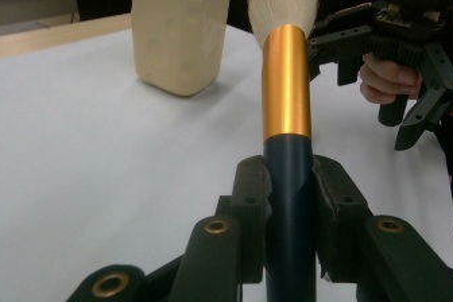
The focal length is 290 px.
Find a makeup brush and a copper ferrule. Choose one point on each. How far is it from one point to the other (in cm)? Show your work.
Makeup brush: at (281, 18), depth ≈ 10.0 cm
Copper ferrule: at (285, 64), depth ≈ 9.3 cm
Gap in the image plane ≈ 1.8 cm
Depth gap = 10.0 - 9.3 = 0.7 cm
Straight-line distance = √(gap in the image plane² + depth gap²) = √(1.8² + 0.7²) = 1.9 cm
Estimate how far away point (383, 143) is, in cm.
36.1
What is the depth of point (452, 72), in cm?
18.2
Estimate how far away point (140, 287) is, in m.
0.06
